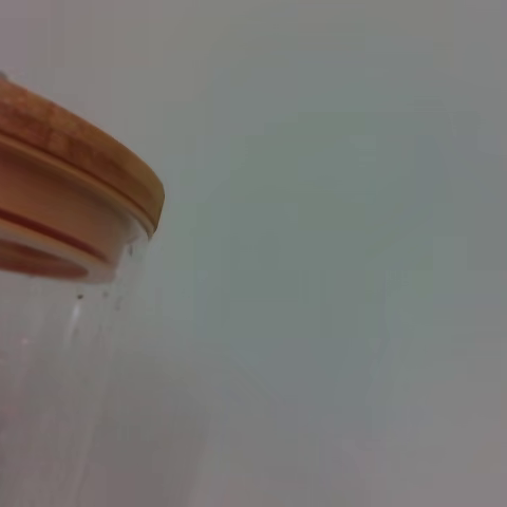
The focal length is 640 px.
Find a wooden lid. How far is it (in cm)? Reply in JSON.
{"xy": [3, 115], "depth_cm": 15.6}
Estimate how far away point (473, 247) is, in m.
0.336
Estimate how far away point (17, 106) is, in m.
0.157
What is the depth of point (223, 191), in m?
0.351
